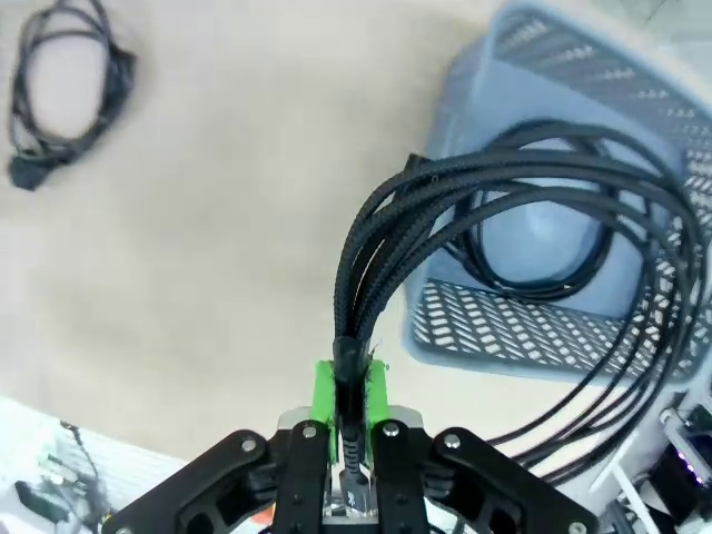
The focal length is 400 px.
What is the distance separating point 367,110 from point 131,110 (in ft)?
0.673

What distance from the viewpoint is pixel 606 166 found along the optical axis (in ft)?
0.368

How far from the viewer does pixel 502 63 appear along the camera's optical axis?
0.284 m

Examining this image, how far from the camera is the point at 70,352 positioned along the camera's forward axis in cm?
38.6

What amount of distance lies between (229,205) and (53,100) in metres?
0.216

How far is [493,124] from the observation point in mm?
304

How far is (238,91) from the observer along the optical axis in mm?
293

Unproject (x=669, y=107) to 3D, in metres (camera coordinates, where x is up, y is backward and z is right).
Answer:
(0.127, -0.216, 0.236)

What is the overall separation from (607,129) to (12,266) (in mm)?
639

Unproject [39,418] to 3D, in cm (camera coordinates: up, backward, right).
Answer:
(-29.3, -60.1, -64.5)

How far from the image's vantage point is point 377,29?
27.7 cm

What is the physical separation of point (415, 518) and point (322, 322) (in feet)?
1.001

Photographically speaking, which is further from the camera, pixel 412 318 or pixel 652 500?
pixel 652 500

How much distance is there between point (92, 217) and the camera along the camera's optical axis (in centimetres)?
32.7

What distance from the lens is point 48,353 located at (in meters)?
0.387

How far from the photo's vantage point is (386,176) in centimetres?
32.3

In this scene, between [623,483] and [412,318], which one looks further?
[623,483]

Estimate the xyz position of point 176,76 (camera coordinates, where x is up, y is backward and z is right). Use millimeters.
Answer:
(166, -284, -150)

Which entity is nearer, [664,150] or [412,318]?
[412,318]

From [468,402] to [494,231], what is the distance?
0.634 ft

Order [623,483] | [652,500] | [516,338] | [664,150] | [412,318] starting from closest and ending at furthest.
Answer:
[412,318] < [516,338] < [664,150] < [623,483] < [652,500]

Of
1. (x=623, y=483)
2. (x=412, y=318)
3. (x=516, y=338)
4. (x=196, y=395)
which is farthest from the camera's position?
(x=623, y=483)

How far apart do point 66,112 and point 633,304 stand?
2.014 ft
